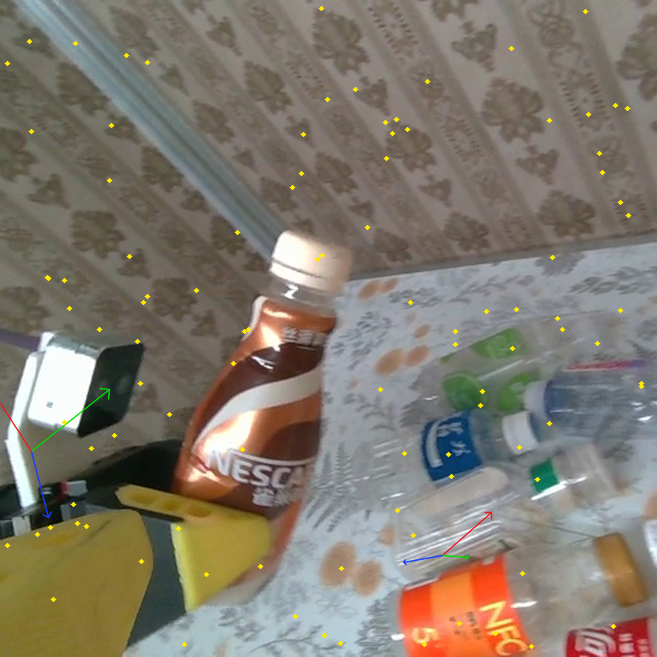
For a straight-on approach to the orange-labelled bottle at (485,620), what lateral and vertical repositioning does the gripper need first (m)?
The move is 0.046 m right and 0.221 m down.

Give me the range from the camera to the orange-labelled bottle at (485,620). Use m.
The camera is 0.317 m from the orange-labelled bottle at (485,620).

